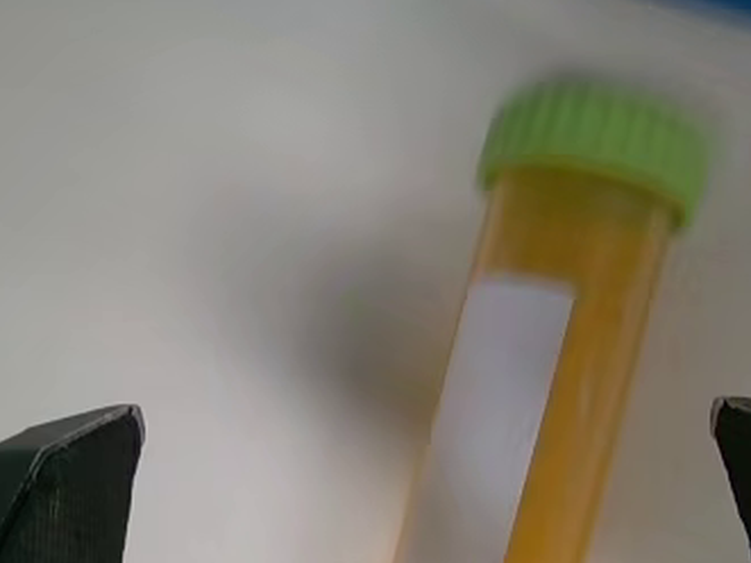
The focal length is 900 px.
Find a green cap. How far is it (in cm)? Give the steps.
Location: (618, 135)
Opposite edges: (491, 127), (705, 165)
Size in the image = sqrt((705 - 491)^2 + (165 - 127)^2) = 217 px
Physical size ≈ 3.5 cm
Distance from the camera = focal length * physical size / size in the image = 900 * 3.5 / 217 = 14.5 cm
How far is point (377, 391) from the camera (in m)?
0.167
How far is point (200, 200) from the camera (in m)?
0.174
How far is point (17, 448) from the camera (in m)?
0.080
